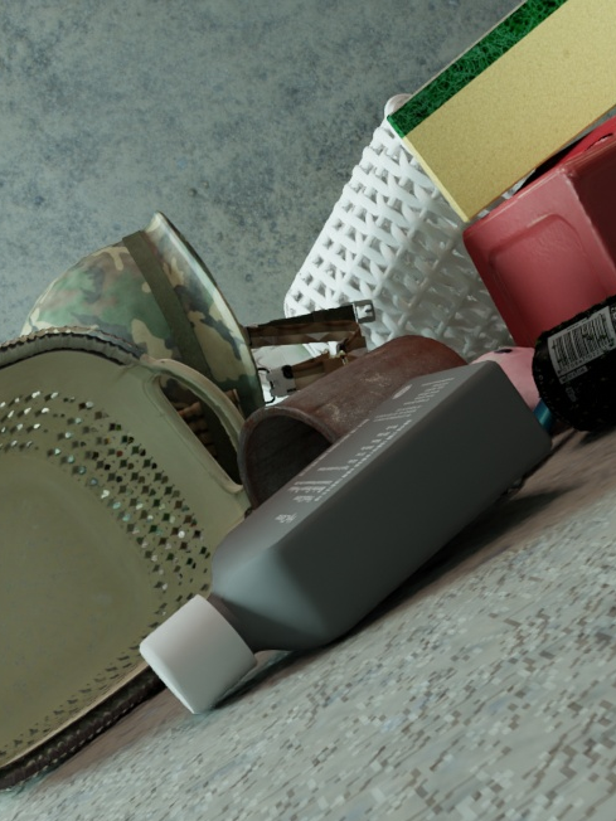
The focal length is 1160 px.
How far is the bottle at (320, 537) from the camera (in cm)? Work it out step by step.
Edge pixels: (166, 685), (520, 392)
Physical span ≈ 18.6 cm
Span in pixels = √((520 − 166)² + (685 − 392)²) = 460 px
Distance from the camera = focal length × physical span / span in pixels = 1160 × 18.6 / 460 = 46.9 cm
